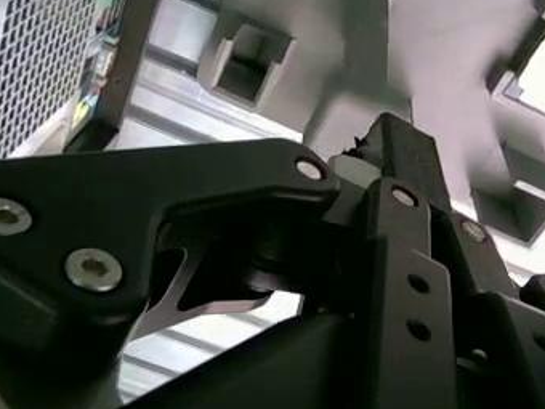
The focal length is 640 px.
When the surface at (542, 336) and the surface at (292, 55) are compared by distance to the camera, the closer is the surface at (542, 336).
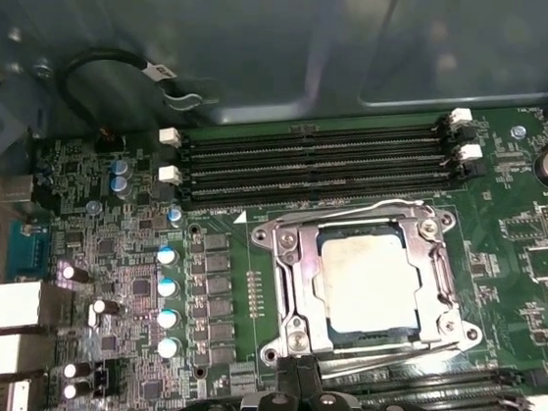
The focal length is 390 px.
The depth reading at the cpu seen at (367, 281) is 17.8 centimetres.
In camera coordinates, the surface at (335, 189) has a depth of 19.9 centimetres.
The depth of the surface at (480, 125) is 21.7 centimetres.
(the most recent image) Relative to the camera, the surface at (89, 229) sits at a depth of 19.1 centimetres.
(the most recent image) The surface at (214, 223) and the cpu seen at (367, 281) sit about 7.9 centimetres from each other.
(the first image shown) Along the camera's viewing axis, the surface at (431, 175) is 14.5 centimetres out.
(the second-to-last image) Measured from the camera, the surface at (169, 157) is 10.4 centimetres away.
